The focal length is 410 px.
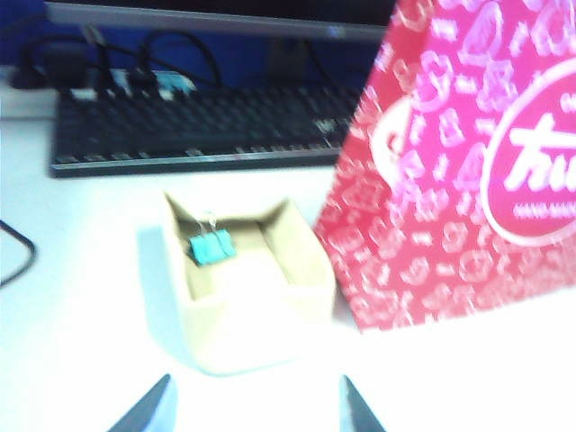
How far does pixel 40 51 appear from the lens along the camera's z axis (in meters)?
0.466

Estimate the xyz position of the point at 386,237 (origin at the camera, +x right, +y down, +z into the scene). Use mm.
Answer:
(56, 12, 250)

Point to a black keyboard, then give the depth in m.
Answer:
(198,127), 0.445 m

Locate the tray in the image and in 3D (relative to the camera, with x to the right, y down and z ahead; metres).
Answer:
[311, 270], at (0.011, 0.038, 0.290)

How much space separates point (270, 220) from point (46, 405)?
0.200 m

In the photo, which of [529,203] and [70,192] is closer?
[529,203]

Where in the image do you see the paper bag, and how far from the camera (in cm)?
(469,171), 24.5 cm

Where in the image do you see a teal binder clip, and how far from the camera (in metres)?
(211, 246), 0.317 metres

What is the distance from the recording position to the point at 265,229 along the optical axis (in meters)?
0.355

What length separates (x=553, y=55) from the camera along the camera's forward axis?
0.223 metres

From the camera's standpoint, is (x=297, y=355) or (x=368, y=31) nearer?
(x=297, y=355)

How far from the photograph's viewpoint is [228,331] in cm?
23.5

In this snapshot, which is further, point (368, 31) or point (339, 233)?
point (368, 31)

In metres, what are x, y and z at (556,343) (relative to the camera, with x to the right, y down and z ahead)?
(0.200, 0.097, 0.314)

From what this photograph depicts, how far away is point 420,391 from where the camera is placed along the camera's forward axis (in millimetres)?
262

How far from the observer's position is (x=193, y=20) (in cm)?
41.2

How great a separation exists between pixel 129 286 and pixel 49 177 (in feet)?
0.562

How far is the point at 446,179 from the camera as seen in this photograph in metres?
0.242

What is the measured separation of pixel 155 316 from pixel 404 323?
17.6cm

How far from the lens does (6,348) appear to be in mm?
239
